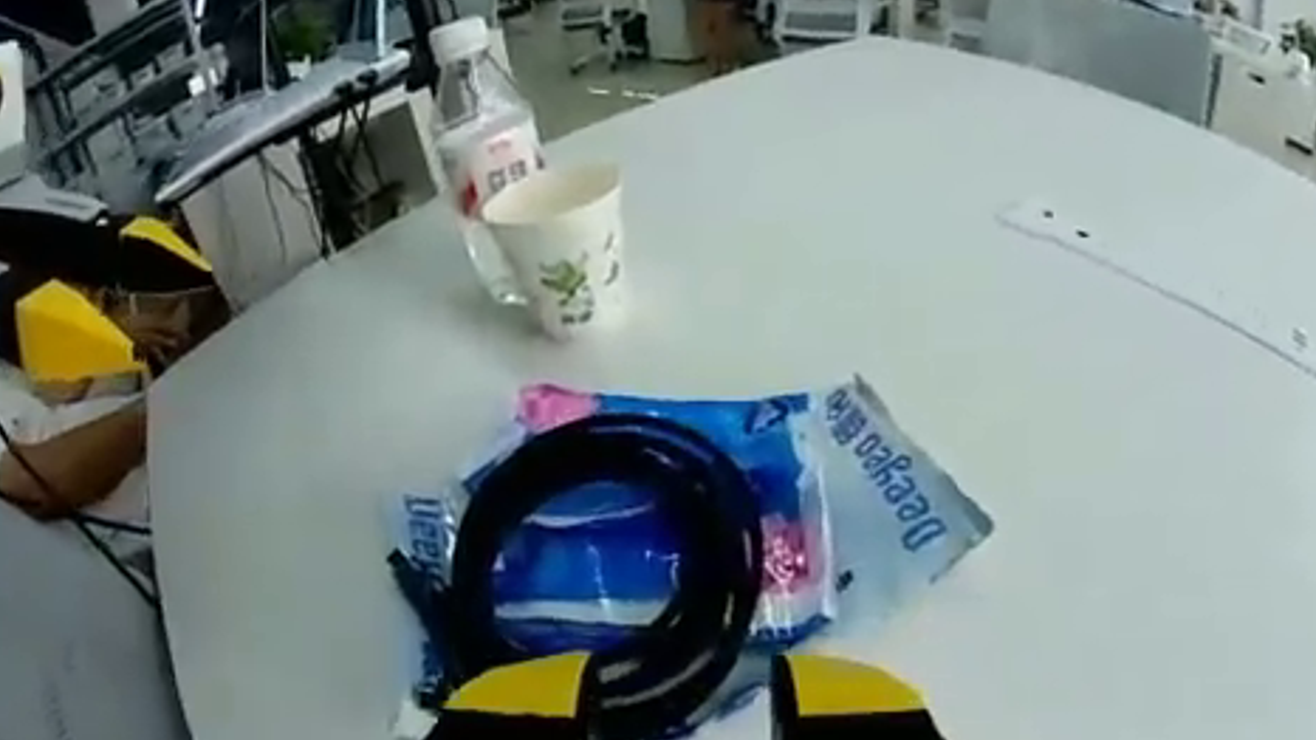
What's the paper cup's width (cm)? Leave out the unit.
5.8
